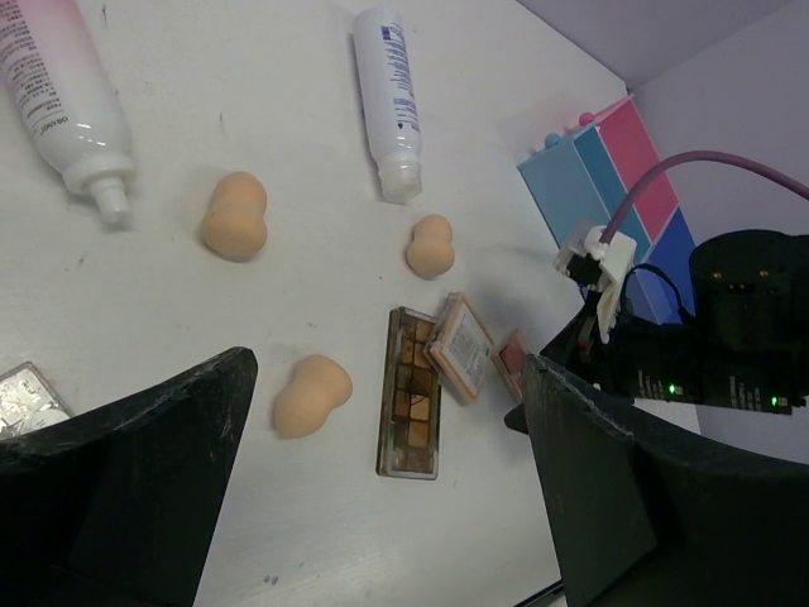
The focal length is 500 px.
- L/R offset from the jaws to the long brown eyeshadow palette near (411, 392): Right by 0.4 inches
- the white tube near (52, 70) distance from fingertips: 8.9 inches
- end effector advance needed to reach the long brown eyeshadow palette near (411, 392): 4.5 inches
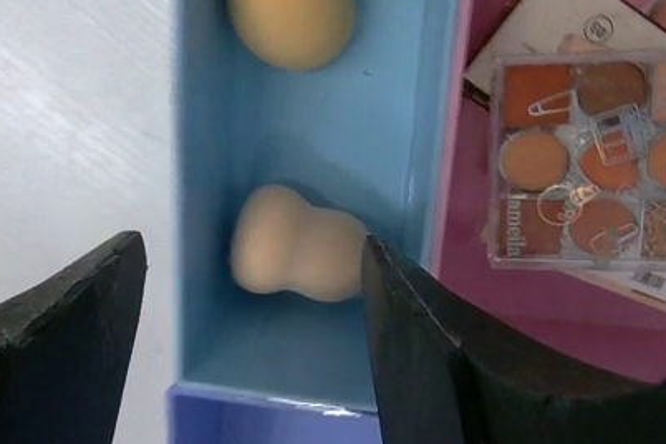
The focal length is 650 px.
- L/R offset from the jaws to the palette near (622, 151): Right by 4.2 inches
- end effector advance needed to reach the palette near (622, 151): 1.7 inches
